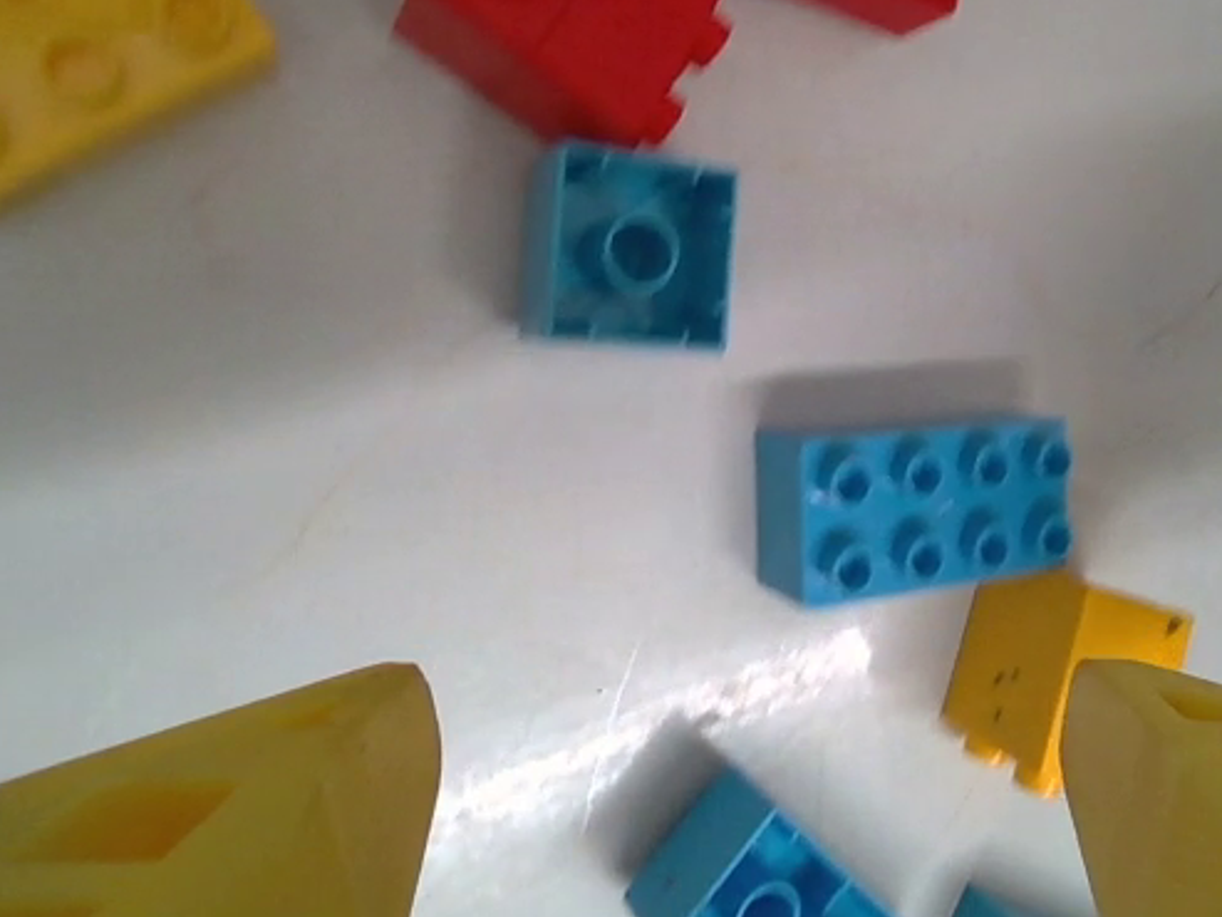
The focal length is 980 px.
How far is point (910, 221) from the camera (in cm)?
20.9
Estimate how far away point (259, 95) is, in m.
0.155
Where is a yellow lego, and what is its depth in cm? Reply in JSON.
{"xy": [95, 16], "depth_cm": 12.9}
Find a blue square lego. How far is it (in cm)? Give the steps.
Location: (628, 234)
Endpoints: (621, 340), (634, 157)
Apparent span = √((634 - 621)² + (340 - 157)²) = 183 px
Actual span ≈ 3.0 cm
Depth = focal length × actual span / apparent span = 980 × 3.0 / 183 = 16.1 cm
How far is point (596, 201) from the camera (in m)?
0.162
